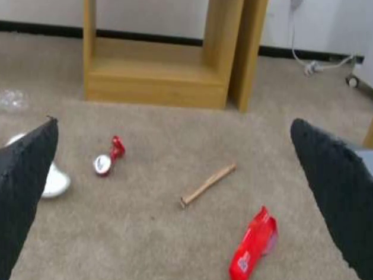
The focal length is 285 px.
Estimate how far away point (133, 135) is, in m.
0.997
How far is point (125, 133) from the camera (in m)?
1.004
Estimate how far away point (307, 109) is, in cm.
131.6
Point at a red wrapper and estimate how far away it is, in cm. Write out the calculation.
Pixel: (253, 246)
Edges: (240, 245), (262, 256)
Apparent size = sqrt((262 - 240)^2 + (256 - 245)^2) = 25 px
Physical size ≈ 5.7 cm
Distance from the camera = focal length * physical size / apparent size = 285 * 5.7 / 25 = 65.0 cm
